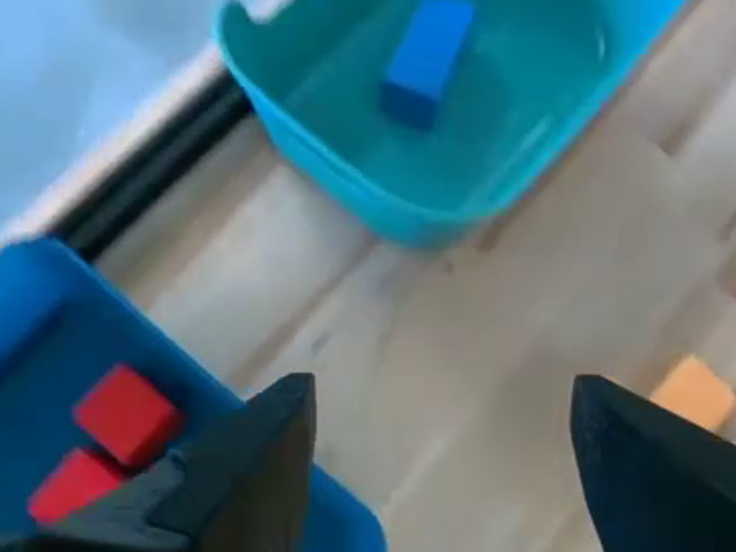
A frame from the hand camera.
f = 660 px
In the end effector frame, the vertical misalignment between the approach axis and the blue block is 6 cm up.
